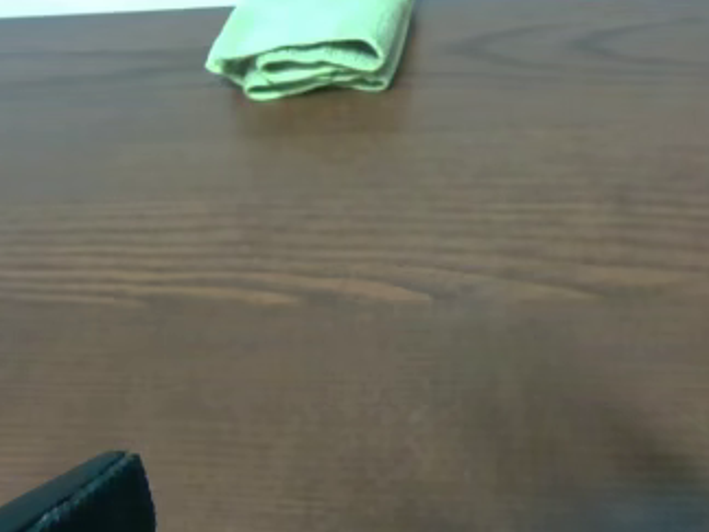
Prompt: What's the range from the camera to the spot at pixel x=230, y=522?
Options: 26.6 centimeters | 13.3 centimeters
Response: 26.6 centimeters

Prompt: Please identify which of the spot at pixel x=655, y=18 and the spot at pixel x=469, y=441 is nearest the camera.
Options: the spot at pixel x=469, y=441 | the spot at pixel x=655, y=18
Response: the spot at pixel x=469, y=441

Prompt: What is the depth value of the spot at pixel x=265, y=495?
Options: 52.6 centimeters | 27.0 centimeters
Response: 27.0 centimeters

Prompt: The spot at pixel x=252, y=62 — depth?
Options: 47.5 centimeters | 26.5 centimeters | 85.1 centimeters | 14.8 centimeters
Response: 47.5 centimeters

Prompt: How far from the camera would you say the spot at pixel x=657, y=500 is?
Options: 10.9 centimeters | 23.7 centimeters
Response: 23.7 centimeters

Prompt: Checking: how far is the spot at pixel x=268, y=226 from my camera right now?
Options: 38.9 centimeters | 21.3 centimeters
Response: 38.9 centimeters

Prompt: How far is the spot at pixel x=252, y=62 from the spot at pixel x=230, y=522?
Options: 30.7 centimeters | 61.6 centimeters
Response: 30.7 centimeters

